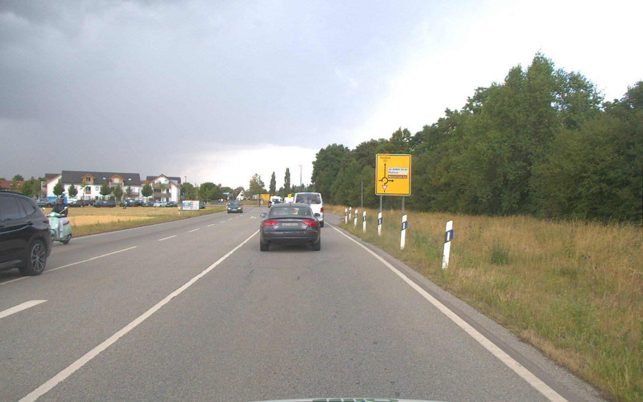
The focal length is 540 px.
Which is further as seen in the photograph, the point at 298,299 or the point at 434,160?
the point at 434,160

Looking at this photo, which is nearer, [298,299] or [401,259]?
[298,299]

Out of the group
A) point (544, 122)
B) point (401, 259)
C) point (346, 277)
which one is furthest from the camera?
point (544, 122)

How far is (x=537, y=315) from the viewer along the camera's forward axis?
7164 millimetres

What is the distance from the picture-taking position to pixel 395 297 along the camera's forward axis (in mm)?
8522

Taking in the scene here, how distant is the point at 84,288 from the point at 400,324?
579 cm

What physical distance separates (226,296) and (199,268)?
12.1ft

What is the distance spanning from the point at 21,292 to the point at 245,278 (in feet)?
12.6

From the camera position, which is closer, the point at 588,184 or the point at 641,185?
the point at 641,185

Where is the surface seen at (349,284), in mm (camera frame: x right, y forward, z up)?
(419, 9804, -1503)

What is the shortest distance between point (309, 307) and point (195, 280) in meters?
3.40

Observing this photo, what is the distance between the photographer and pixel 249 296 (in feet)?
27.9

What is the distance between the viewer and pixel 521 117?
32223 mm

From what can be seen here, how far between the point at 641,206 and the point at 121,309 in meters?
21.5

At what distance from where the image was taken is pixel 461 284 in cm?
948

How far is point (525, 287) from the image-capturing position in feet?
31.9

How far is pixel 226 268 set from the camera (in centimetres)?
1221

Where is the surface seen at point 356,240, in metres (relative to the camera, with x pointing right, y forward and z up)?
(1.12, 20.60, -1.54)

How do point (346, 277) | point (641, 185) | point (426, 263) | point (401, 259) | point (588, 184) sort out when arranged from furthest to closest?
point (588, 184), point (641, 185), point (401, 259), point (426, 263), point (346, 277)

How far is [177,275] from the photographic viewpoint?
36.3 feet

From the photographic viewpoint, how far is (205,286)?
964 cm

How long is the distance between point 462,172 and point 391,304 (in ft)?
113

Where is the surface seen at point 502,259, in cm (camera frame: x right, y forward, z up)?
(429, 1323, -143)
